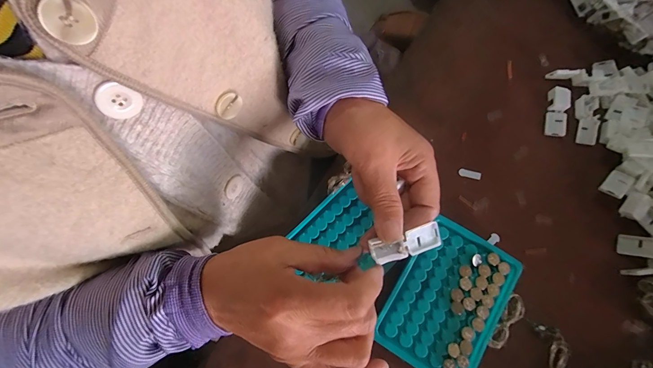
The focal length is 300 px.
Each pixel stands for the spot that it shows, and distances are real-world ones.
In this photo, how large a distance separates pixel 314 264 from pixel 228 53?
0.539ft

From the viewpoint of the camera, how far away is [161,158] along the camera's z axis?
0.223 meters

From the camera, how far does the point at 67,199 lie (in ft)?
0.586

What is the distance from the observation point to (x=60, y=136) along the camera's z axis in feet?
0.554

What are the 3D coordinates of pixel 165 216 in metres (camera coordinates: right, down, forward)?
(-0.119, 0.024, 0.225)

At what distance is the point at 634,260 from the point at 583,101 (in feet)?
0.578

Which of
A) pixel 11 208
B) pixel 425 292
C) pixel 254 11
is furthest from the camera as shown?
pixel 425 292

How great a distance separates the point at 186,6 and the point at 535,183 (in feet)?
1.185

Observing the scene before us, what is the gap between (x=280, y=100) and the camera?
0.274 meters

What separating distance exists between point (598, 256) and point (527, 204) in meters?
0.087

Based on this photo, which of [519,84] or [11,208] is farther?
[519,84]

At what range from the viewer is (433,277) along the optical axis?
29.1cm

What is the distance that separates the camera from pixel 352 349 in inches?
7.82

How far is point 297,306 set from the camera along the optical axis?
179 mm

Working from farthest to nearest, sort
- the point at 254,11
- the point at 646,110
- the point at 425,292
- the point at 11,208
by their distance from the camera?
1. the point at 646,110
2. the point at 425,292
3. the point at 254,11
4. the point at 11,208

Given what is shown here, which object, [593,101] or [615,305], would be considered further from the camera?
[593,101]

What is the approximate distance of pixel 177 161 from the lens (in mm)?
236

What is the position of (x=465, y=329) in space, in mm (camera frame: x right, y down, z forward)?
(127, 133, 278)

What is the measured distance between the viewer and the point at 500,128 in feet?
1.127

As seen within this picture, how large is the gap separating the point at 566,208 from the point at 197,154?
376mm

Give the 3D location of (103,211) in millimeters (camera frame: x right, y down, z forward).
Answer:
(-143, 18, 195)

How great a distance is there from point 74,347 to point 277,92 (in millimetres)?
250

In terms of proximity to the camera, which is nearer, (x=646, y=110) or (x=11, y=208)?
(x=11, y=208)
